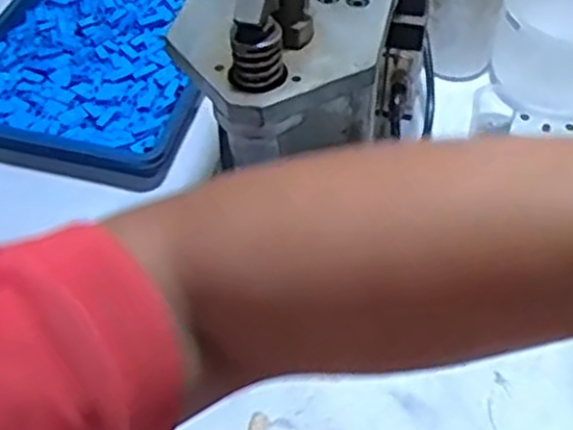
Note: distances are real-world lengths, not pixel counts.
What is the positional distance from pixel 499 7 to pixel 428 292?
0.554 meters

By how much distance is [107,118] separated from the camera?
0.748 m

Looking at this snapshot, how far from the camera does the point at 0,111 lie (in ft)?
2.436

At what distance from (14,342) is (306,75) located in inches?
10.60

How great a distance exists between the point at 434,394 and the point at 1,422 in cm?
38.7

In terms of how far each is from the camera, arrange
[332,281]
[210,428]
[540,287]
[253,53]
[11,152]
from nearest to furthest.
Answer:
[540,287] → [332,281] → [253,53] → [210,428] → [11,152]

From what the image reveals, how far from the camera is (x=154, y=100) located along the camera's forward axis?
751 mm

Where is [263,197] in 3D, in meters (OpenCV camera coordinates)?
(-0.008, -0.006, 0.282)

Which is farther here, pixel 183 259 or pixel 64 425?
pixel 183 259

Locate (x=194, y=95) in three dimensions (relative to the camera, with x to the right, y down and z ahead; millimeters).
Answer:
(-87, -113, 750)

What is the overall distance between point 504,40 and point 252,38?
40.2 cm

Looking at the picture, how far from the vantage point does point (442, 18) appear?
2.443 ft

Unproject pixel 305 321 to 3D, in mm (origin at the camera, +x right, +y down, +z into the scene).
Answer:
(7, 37, 279)

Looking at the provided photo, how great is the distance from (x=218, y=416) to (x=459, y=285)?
13.80 inches

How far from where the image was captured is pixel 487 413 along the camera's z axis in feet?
1.853

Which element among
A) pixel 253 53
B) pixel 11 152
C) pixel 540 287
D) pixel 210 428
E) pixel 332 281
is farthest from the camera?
pixel 11 152

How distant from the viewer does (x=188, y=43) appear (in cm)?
49.8

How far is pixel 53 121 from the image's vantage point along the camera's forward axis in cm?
73.8

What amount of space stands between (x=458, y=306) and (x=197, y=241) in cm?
9.3

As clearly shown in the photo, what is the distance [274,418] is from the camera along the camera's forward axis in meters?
0.561

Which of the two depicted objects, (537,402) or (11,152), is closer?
(537,402)

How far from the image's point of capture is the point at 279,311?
279 millimetres

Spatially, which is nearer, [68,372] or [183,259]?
[68,372]
